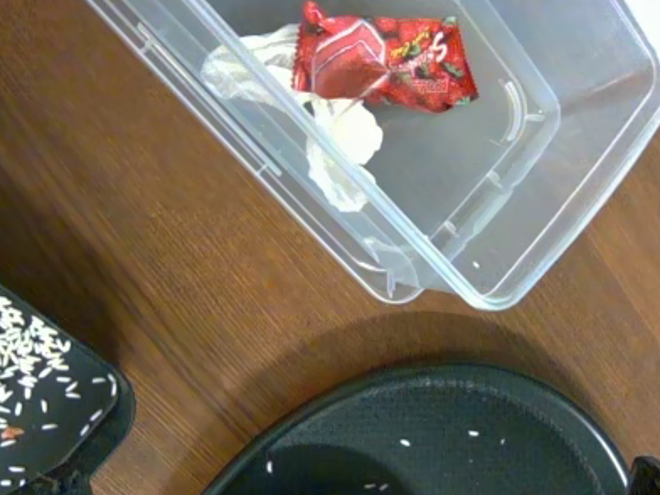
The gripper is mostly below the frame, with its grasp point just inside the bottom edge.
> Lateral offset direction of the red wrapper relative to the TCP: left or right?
right
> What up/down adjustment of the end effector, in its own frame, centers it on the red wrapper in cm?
5.7 cm up
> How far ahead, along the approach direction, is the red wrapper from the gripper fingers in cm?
25.9 cm
